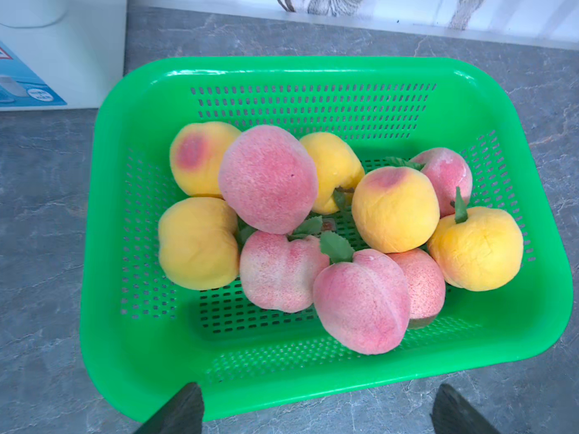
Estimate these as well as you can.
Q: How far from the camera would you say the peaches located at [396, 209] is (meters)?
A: 0.232 m
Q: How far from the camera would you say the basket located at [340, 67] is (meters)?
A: 0.263 m
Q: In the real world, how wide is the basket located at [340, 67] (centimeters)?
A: 36.8 cm
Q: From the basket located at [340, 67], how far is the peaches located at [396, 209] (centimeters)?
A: 14.0 cm
